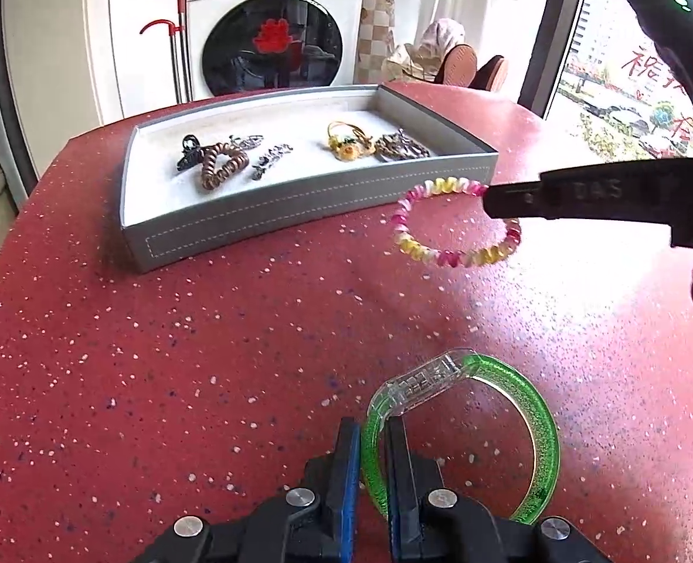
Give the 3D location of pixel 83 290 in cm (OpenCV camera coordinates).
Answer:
(-17.6, -0.1, 19.6)

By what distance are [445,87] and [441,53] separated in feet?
1.97

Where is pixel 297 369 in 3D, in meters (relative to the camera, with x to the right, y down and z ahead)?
(-0.023, 0.041, 0.165)

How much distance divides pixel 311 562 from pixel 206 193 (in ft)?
0.87

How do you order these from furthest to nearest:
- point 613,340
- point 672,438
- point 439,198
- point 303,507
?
point 439,198 → point 613,340 → point 672,438 → point 303,507

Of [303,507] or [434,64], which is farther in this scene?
[434,64]

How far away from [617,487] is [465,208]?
22.4 cm

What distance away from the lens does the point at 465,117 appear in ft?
1.48

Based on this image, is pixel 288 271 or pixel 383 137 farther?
pixel 383 137

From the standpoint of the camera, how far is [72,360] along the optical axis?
0.16 meters

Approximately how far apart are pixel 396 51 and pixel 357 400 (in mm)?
1182

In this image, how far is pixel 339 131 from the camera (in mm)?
355

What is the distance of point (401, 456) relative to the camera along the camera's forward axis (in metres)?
0.09

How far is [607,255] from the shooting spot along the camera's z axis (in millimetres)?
254

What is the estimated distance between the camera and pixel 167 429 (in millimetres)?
138

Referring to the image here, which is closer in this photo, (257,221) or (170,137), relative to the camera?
(257,221)

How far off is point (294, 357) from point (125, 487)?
103 millimetres

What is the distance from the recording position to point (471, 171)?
27.5 centimetres

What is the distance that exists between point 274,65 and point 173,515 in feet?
4.35

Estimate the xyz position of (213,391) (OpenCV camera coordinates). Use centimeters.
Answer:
(-6.3, 4.9, 15.4)

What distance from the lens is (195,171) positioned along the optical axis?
291 millimetres

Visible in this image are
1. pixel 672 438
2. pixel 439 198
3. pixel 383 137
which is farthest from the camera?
pixel 383 137

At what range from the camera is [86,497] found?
11.0 cm
